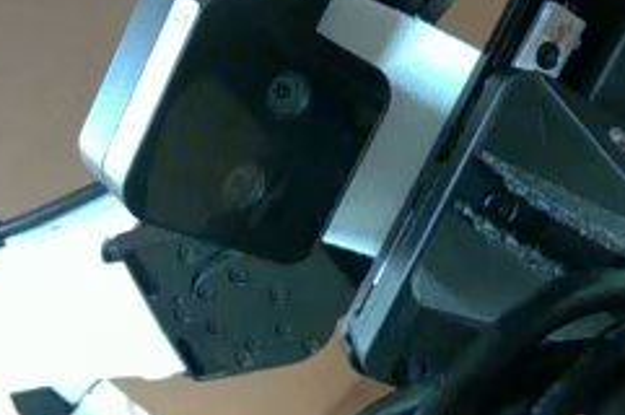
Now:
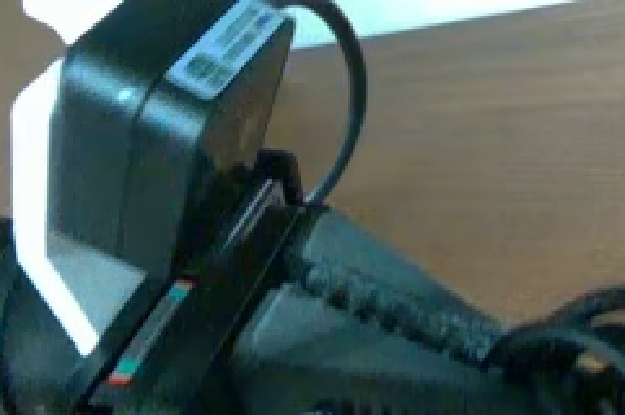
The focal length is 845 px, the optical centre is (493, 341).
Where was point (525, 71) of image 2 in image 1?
out of view
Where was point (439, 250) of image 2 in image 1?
out of view
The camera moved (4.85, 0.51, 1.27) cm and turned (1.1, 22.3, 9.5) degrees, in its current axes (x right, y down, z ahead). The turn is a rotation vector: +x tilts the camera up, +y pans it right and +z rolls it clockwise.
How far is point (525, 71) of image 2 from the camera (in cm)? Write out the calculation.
Same point in image 1: out of view, so can't triangulate
Depth by eye ≈ 78.4 cm
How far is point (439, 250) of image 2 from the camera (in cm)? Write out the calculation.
Same point in image 1: out of view, so can't triangulate
Depth by eye ≈ 67.9 cm
